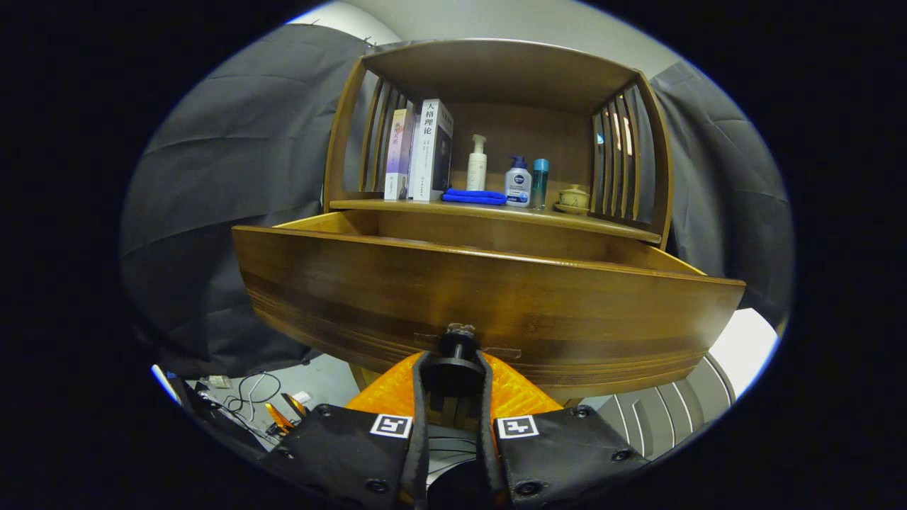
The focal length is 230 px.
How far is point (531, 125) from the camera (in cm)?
54.4
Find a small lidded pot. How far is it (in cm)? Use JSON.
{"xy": [575, 198], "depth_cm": 49.8}
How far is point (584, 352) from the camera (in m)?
0.143
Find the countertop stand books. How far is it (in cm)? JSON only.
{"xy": [421, 149], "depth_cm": 42.2}
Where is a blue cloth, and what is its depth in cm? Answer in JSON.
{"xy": [473, 197], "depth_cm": 47.9}
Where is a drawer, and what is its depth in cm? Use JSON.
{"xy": [489, 298], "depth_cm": 13.8}
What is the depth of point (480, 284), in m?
0.135
